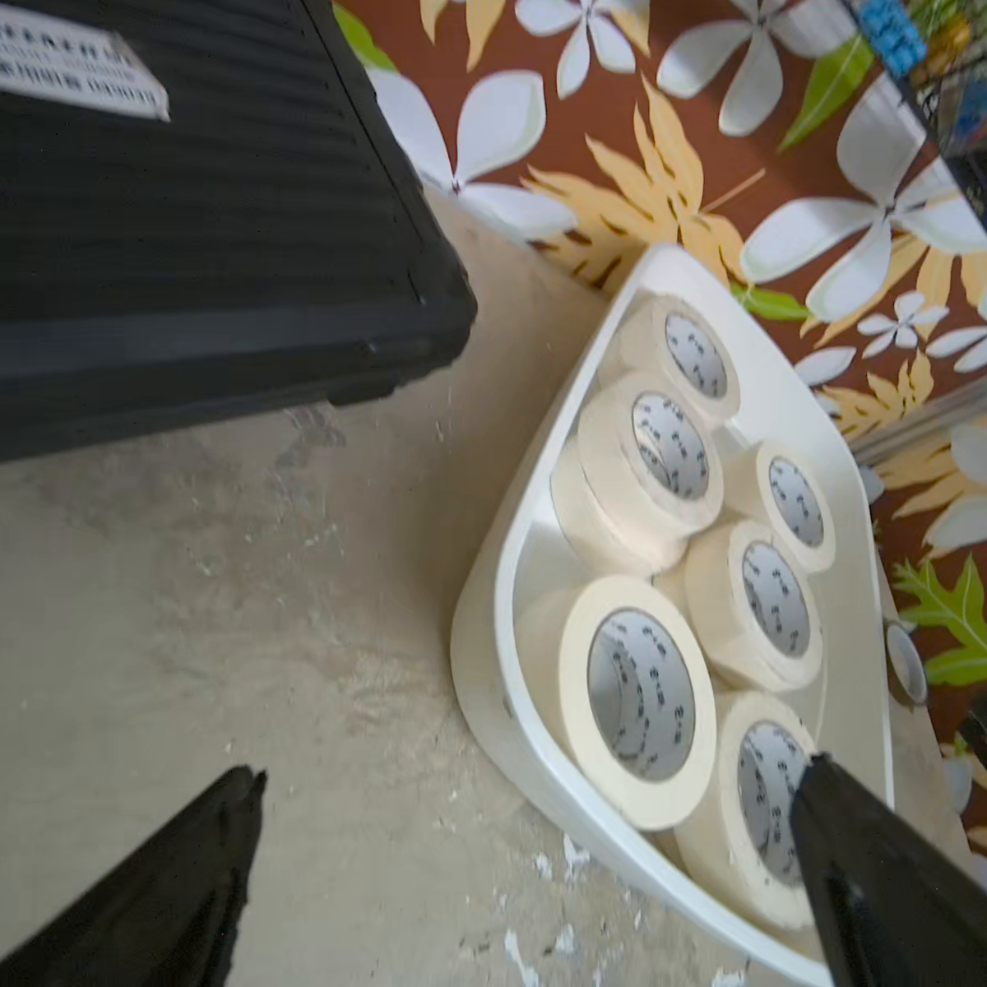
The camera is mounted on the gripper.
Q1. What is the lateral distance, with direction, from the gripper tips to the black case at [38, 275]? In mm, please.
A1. 170 millimetres to the left

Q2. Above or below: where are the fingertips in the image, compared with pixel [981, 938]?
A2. above

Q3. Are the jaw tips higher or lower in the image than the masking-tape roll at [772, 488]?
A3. lower

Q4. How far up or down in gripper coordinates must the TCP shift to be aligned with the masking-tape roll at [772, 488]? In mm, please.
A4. 127 millimetres down

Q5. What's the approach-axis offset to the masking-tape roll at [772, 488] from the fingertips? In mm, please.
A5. approximately 357 millimetres

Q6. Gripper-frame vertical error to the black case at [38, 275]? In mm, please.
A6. 63 millimetres up

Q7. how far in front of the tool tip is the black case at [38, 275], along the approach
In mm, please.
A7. approximately 135 millimetres

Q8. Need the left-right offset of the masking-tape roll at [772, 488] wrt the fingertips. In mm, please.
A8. 199 millimetres to the right

